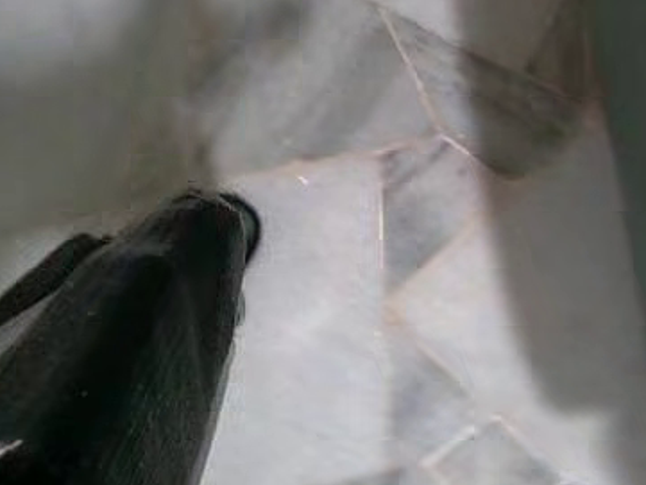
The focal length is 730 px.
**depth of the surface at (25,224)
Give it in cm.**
66.5 centimetres.

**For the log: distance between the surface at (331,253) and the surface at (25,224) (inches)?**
10.3 inches.

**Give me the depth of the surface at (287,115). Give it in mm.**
646 millimetres.

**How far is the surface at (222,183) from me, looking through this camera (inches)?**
25.9 inches.

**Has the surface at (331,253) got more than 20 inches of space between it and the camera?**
Yep.

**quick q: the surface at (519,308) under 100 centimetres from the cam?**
Yep.

